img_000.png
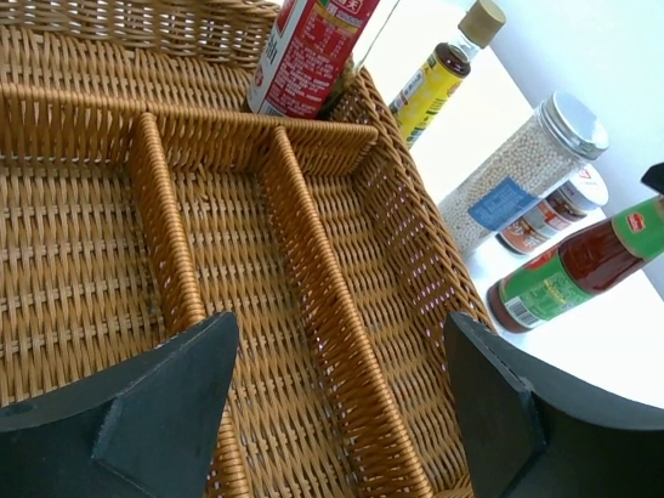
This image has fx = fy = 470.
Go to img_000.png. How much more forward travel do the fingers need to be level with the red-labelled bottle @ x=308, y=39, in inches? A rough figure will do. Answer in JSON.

{"estimate_in": 8}

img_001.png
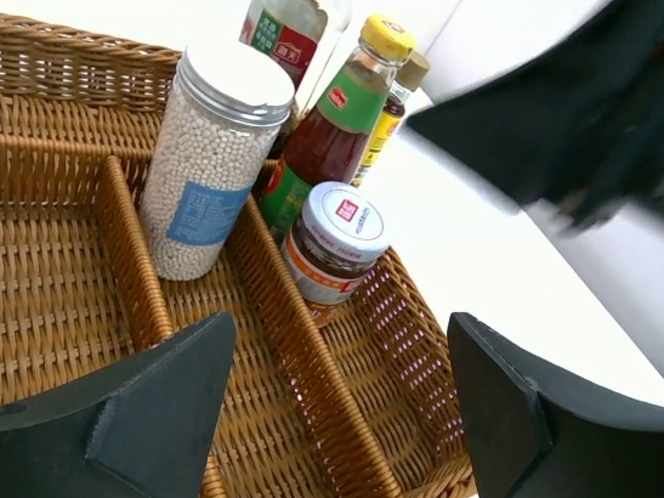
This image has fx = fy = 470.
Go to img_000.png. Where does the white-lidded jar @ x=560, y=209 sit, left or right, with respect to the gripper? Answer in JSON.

{"estimate": "right"}

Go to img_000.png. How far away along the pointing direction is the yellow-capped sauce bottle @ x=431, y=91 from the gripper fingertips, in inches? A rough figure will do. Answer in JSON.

{"estimate_in": 12}

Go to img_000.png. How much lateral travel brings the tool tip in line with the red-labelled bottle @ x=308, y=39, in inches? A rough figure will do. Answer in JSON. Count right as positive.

{"right_in": -1}

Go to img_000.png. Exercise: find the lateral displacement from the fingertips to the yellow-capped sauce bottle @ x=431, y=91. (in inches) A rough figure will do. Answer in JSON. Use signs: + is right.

{"right_in": 3}

